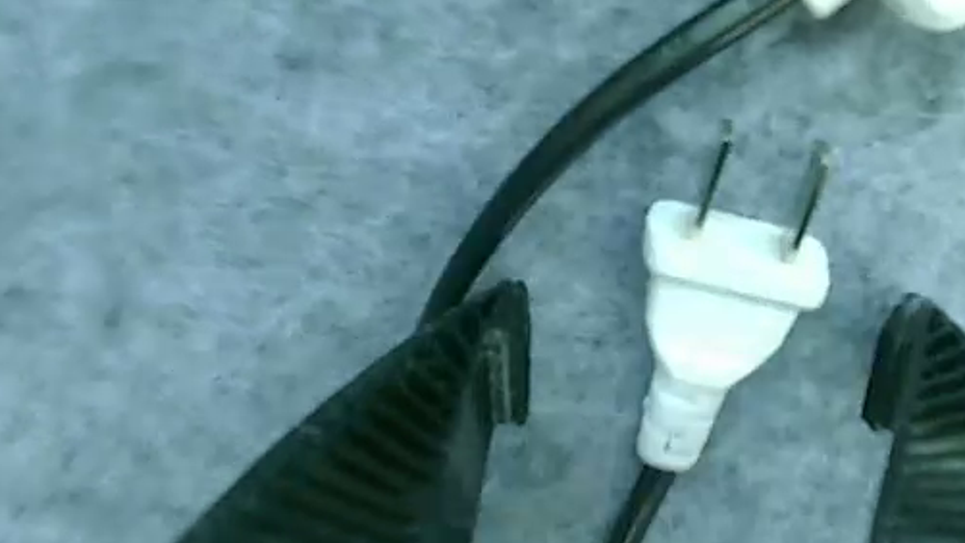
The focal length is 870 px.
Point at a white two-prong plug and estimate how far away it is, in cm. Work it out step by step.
Position in the image: (734, 278)
Endpoints: (648, 303), (815, 308)
Size in pixels = √((815 − 648)² + (308 − 303)²) = 167 px
Physical size ≈ 2.3 cm
Depth = focal length × physical size ÷ size in pixels = 870 × 2.3 ÷ 167 = 12.0 cm
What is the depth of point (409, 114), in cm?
12.2
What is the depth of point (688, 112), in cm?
12.0
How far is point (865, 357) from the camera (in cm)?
13.1
